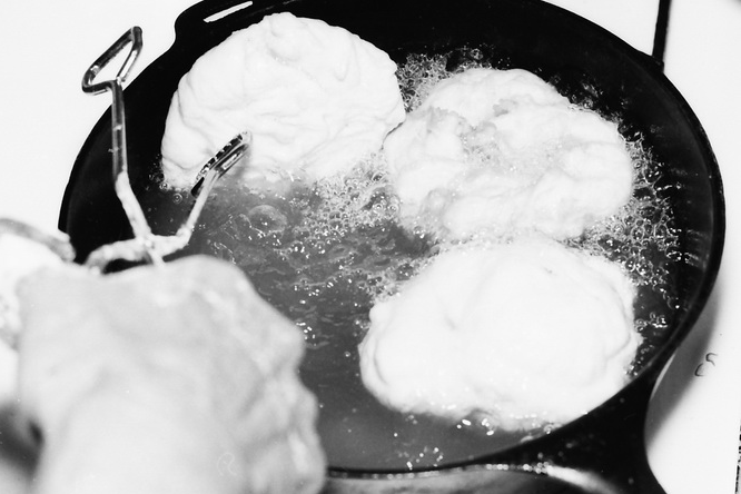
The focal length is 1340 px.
- What depth does the camera see the frying dough round near (504, 335) at, in cm? Leave out the unit.
= 55.1
- What depth does the camera see the point at (712, 433) at, in cm? Leave out the unit.
= 56.3
- What depth does the camera see the point at (276, 88) at, in cm? Leave out the unit.
= 63.3
- What depth does the camera see the point at (539, 228) at, in cm? Leave out the unit.
= 60.5
- What depth does the camera see the point at (480, 471) at, in cm? Leave out the unit.
= 48.2
- Give an estimate of the distance between the frying dough round near (504, 335) and the point at (480, 471). Measure in cm. Leave out the unit.
= 8.4
